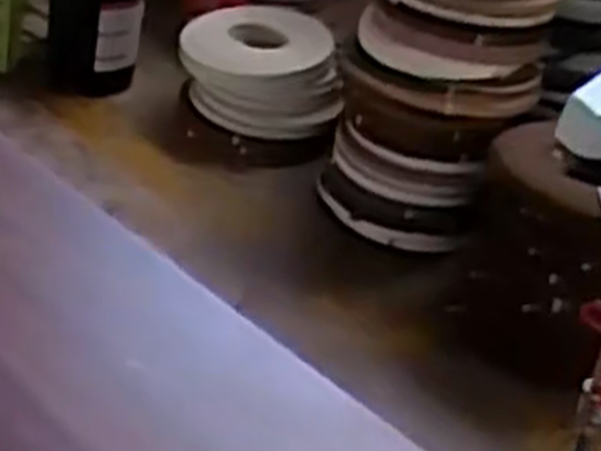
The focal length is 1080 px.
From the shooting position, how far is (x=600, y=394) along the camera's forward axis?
88.5 centimetres

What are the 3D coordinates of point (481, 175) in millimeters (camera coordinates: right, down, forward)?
(370, -103, 2451)

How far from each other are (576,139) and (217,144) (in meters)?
1.984

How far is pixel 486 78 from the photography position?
94.16 inches

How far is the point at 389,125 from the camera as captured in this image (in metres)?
2.519

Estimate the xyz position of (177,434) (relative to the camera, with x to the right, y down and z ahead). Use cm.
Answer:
(-10.0, 17.1, 87.9)

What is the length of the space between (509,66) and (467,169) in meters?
0.238

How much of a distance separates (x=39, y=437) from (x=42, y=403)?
38 millimetres

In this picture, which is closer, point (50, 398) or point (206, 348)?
point (50, 398)

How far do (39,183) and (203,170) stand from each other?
1.705 metres

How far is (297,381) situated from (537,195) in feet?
4.499

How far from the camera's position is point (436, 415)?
2.457 metres

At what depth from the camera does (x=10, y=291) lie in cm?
102.2

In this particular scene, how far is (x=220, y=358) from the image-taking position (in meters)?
0.969

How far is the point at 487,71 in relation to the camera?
2397 millimetres

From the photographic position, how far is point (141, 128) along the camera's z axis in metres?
2.860

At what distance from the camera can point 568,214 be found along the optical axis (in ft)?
7.217

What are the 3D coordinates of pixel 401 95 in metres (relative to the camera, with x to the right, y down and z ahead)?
(0.206, -0.277, 2.450)

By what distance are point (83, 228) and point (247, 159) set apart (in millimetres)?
1747
